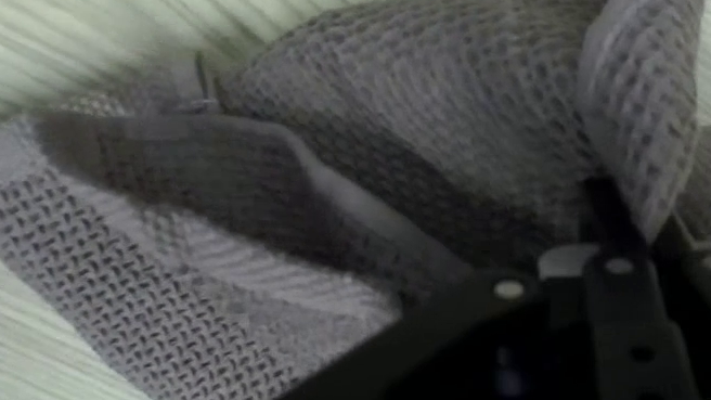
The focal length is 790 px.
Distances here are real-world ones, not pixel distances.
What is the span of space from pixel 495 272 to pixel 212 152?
0.413 feet

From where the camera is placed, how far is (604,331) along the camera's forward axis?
0.099 m

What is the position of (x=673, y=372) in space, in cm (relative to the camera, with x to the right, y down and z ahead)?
(3.7, 2.0, 8.9)

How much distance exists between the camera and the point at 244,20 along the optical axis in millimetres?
256

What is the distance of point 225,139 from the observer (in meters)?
0.233

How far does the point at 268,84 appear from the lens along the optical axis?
9.21 inches

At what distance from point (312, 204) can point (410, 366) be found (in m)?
0.126

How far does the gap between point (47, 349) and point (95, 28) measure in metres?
0.115

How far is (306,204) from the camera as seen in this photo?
227mm

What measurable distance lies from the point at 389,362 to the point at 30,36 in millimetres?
203

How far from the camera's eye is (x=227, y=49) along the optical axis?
26.0cm

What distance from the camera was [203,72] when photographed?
251mm

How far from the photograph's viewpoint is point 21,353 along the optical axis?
30.1 centimetres

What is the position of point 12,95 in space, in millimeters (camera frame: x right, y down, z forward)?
(-107, -34, 270)

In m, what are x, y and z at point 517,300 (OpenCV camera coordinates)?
(0.024, 0.015, 0.116)

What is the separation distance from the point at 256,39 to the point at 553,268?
0.158 m

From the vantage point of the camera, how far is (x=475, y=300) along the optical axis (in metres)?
0.118
